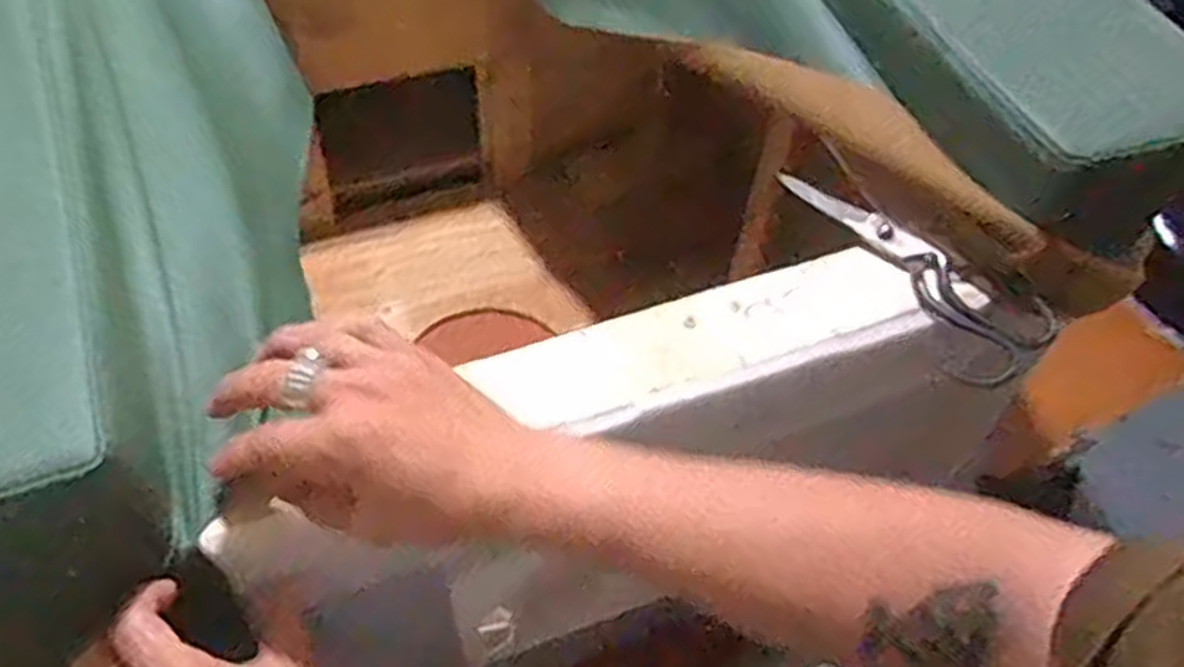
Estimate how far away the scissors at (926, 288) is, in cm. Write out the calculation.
Edge pixels: (777, 179), (1059, 332)
Actual span parallel to the image plane ≈ 21.7 cm
Span in the image = √((1059 - 777)² + (332 - 179)²) = 321 px
Focal length ≈ 940 px
Depth = focal length × actual span / span in the image = 940 × 21.7 / 321 = 63.5 cm
